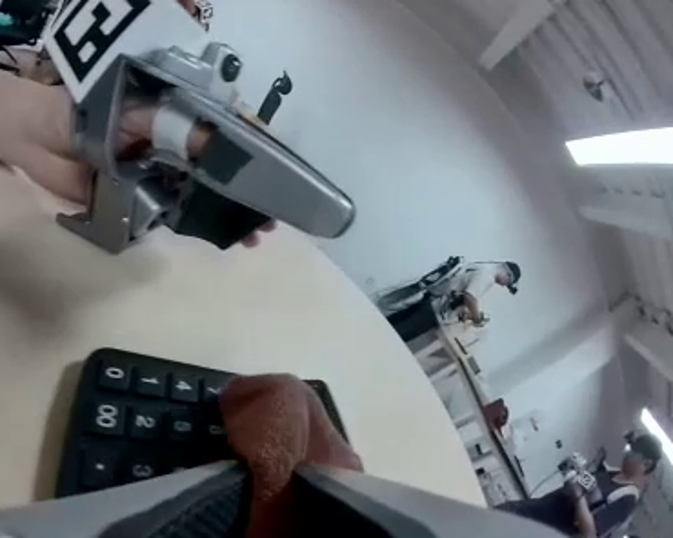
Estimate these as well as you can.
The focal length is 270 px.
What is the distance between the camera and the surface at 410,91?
Approx. 270 cm.
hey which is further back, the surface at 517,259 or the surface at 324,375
The surface at 517,259.
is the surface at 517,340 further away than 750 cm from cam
Nope.
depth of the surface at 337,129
Approx. 287 cm.
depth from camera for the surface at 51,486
Approx. 5 cm.
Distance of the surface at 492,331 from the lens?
Approx. 311 cm.
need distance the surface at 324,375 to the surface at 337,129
Approx. 303 cm.
